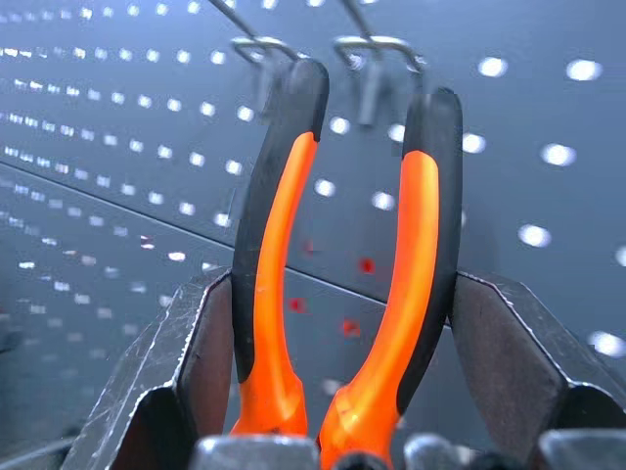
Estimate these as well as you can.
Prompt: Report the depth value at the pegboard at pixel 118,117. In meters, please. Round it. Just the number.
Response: 0.24

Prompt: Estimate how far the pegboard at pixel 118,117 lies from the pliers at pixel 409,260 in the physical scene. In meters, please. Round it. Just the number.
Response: 0.22

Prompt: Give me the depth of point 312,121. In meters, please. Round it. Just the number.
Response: 0.09

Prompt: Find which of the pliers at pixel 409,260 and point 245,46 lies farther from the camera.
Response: point 245,46

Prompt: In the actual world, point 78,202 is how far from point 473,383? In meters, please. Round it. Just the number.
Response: 0.27

